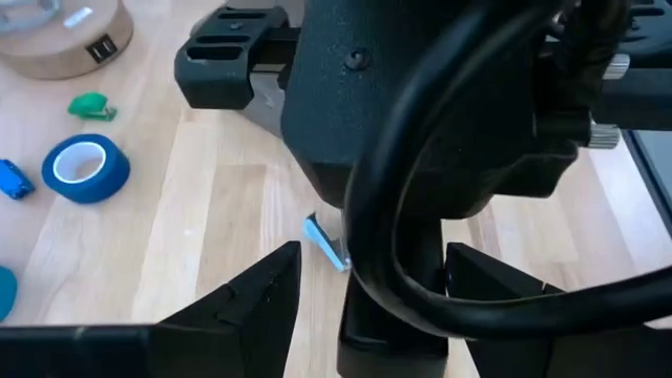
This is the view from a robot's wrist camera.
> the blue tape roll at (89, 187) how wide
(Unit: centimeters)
5.9 cm
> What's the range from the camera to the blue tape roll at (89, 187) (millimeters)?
286 mm
